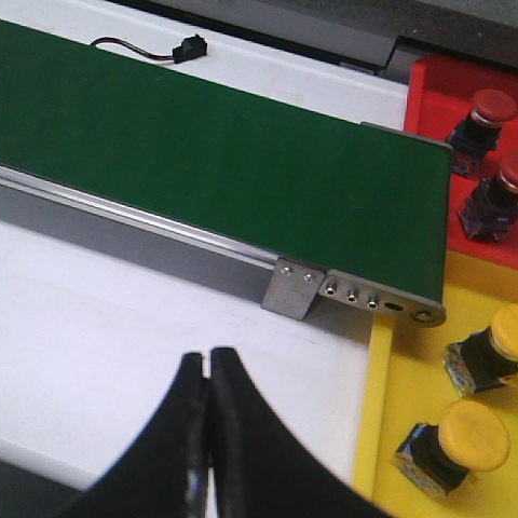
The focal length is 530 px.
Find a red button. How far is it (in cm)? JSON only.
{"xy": [494, 105], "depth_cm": 45.2}
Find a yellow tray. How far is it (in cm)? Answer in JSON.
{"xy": [410, 387], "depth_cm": 38.1}
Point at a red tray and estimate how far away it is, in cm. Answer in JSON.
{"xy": [444, 83], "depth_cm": 56.6}
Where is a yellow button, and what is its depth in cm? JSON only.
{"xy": [473, 436], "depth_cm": 28.9}
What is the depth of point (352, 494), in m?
0.064
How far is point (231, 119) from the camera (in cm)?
42.3
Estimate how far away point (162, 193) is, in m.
0.373
